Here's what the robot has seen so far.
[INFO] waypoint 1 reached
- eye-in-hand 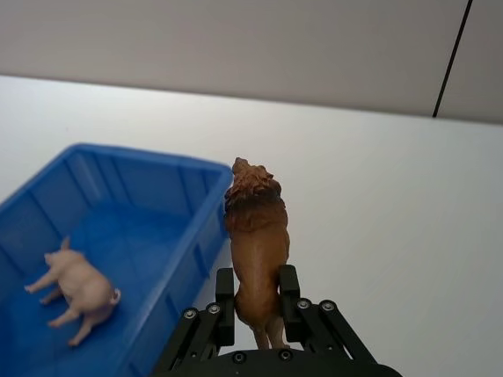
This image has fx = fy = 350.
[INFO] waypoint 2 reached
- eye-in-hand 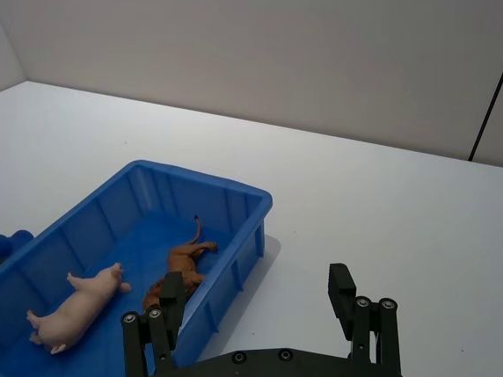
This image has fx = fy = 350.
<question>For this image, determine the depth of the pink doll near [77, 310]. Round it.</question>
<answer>Around 12 inches.</answer>
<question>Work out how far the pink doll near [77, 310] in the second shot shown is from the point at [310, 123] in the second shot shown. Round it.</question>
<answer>Around 16 inches.</answer>
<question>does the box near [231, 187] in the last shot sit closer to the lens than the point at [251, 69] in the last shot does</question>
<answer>Yes.</answer>
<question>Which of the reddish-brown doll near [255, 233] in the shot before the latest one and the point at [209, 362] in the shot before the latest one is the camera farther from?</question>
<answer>The reddish-brown doll near [255, 233] in the shot before the latest one.</answer>
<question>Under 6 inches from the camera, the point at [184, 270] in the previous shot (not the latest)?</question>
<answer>No.</answer>
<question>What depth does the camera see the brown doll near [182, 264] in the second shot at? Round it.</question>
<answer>Around 13 inches.</answer>
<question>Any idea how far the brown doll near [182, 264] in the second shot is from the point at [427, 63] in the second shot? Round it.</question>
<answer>Around 15 inches.</answer>
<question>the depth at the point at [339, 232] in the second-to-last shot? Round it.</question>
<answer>Around 13 inches.</answer>
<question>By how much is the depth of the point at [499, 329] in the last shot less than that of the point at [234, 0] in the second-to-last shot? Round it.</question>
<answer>6 inches.</answer>
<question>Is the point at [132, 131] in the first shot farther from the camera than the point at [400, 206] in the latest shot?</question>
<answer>Yes.</answer>
